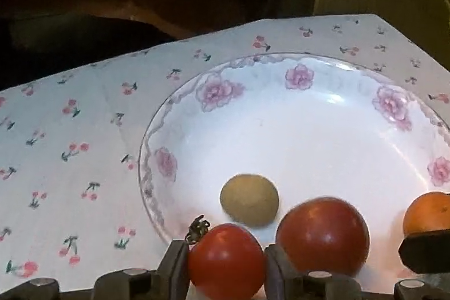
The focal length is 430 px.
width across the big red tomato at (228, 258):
26 millimeters
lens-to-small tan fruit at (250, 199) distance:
209 millimeters
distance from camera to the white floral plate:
272 millimeters
